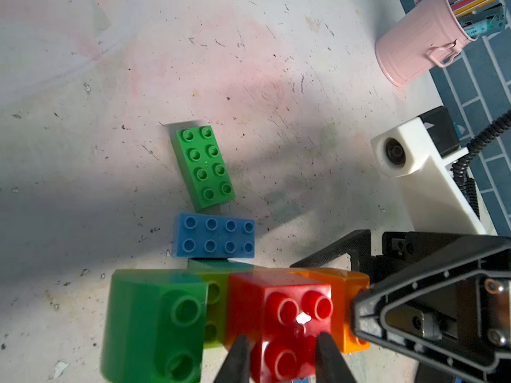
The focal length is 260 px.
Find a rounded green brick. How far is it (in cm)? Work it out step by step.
Position in the image: (152, 326)
Edges: (105, 325), (204, 337)
Apparent size = √((204 − 105)² + (337 − 325)²) = 100 px
Actual size ≈ 3.4 cm
Distance from the camera = focal length × actual size / apparent size = 260 × 3.4 / 100 = 8.8 cm
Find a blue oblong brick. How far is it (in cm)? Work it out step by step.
Position in the image: (214, 235)
Edges: (174, 235), (254, 236)
Apparent size = √((254 − 174)² + (236 − 235)²) = 80 px
Actual size ≈ 6.3 cm
Distance from the camera = focal length × actual size / apparent size = 260 × 6.3 / 80 = 20.5 cm
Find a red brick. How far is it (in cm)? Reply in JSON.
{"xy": [282, 322], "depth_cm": 9.2}
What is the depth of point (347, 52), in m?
0.40
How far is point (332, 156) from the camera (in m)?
0.33
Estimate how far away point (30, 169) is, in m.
0.17
